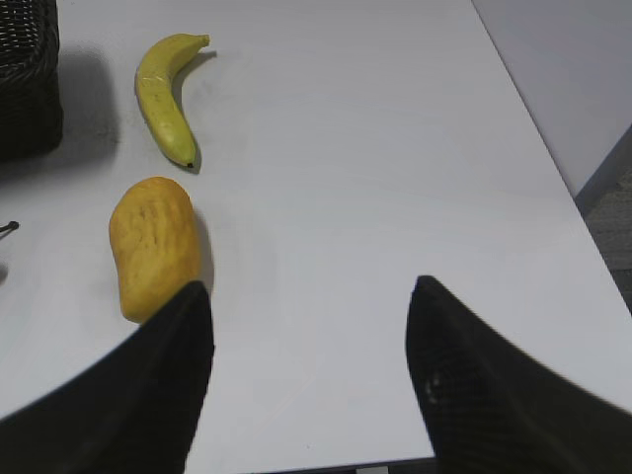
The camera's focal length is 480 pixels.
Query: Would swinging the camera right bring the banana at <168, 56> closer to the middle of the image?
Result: No.
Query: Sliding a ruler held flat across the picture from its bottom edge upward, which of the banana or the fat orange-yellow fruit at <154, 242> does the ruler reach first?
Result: The fat orange-yellow fruit.
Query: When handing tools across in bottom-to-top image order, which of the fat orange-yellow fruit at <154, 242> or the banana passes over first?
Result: The fat orange-yellow fruit.
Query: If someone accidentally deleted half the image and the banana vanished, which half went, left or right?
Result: Left.
